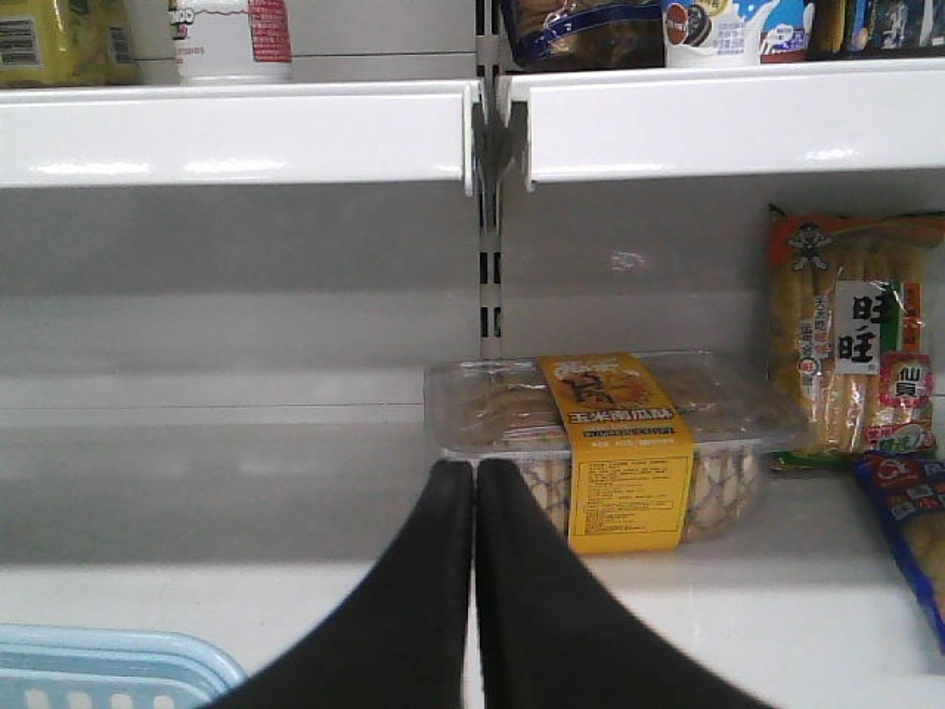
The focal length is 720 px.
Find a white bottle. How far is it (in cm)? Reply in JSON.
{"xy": [229, 36], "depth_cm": 31.9}
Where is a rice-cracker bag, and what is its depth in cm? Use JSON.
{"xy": [857, 356], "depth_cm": 55.1}
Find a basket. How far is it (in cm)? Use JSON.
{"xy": [104, 662], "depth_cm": 28.2}
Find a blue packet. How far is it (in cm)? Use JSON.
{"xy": [908, 523], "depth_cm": 45.4}
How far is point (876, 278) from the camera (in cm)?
54.9
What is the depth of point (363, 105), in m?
0.24
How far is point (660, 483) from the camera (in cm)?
44.0
